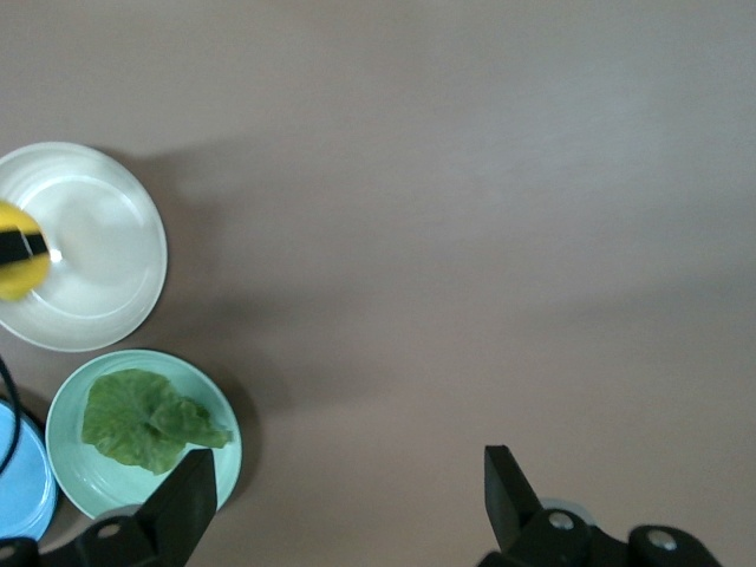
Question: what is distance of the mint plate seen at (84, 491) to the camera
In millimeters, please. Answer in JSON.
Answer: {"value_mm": 450}

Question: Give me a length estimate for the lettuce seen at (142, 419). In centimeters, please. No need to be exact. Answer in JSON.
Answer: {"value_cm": 14}

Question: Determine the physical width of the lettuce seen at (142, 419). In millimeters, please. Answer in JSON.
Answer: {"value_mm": 88}

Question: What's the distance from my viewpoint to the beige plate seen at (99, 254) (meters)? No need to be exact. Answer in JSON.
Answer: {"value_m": 0.44}

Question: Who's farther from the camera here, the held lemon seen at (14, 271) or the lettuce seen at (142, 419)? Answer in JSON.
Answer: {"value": "lettuce"}

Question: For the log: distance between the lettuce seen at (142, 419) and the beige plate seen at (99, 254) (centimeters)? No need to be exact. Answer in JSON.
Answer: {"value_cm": 17}

